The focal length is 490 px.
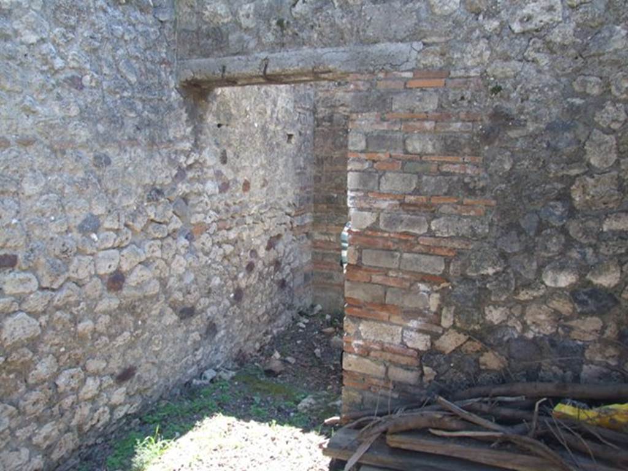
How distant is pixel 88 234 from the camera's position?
3.16m

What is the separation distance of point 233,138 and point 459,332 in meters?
2.71

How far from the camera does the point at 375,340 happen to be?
3135 millimetres

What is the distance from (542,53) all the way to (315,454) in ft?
9.27

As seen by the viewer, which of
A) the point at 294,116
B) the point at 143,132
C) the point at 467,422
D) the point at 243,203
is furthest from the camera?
the point at 294,116

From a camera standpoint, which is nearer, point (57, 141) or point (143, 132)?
point (57, 141)

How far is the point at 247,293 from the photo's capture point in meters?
4.93

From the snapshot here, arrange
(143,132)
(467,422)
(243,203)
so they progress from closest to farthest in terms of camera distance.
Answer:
(467,422) → (143,132) → (243,203)

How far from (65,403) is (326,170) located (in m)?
4.03

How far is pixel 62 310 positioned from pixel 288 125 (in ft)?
10.8

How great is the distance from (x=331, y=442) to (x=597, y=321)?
1.64m

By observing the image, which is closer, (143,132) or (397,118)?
(397,118)

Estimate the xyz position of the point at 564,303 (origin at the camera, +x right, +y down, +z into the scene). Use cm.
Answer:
(139, 38, 271)

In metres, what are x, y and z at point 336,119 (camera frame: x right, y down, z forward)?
(0.28, -1.46, 6.11)

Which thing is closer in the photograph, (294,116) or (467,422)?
(467,422)

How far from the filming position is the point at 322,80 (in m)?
3.39

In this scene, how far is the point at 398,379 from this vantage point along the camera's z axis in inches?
122

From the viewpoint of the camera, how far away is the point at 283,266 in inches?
222

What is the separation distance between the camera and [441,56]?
2820mm

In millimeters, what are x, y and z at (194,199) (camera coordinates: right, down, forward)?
(-996, -303, 4055)

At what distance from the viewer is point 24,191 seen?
2.76 m

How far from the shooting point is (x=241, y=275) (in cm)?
480

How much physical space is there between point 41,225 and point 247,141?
229 centimetres
